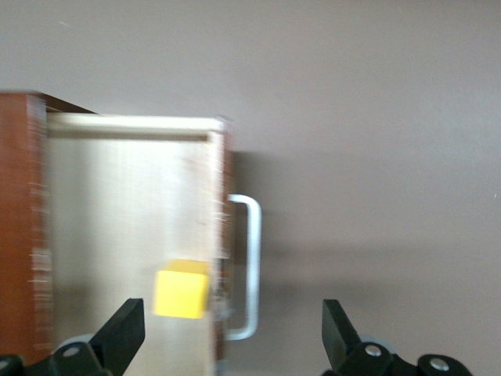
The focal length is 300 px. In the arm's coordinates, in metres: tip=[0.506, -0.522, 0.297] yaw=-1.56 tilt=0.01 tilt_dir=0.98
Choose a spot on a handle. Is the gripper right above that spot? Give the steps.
Handle: pixel (253, 270)
Going straight down, the gripper lands at: (249, 215)
Gap right in the image ≈ 0.005 m
Gap up in the image ≈ -0.087 m
Image right, in the arm's axes = (cos(yaw), sin(yaw)) = (cos(-1.56), sin(-1.56)) = (0.011, -1.000)
Image up, in the arm's axes = (-sin(yaw), cos(yaw)) = (1.000, 0.011)
Move = gap right × image right + gap up × image up = 0.005 × (0.011, -1.000) + (-0.087) × (1.000, 0.011) = (-0.087, -0.006) m
Goal = tip + move = (0.506, -0.522) + (-0.087, -0.006) = (0.419, -0.528) m
Length of the move = √((-0.087)² + (-0.006)²) = 0.087 m
Lined up (within 0.02 m)? 0.087 ≥ 0.02, so no
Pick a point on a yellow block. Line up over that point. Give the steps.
Yellow block: pixel (182, 285)
Going straight down, the gripper lands at: (249, 215)
Gap right in the image ≈ -0.067 m
Gap up in the image ≈ -0.046 m
Image right, in the arm's axes = (cos(yaw), sin(yaw)) = (cos(-1.56), sin(-1.56)) = (0.011, -1.000)
Image up, in the arm's axes = (-sin(yaw), cos(yaw)) = (1.000, 0.011)
Move = gap right × image right + gap up × image up = -0.067 × (0.011, -1.000) + (-0.046) × (1.000, 0.011) = (-0.047, 0.066) m
Goal = tip + move = (0.506, -0.522) + (-0.047, 0.066) = (0.459, -0.456) m
Length of the move = √((-0.047)² + 0.066²) = 0.081 m
Lined up before moving (within 0.02 m)? 0.081 ≥ 0.02, so no
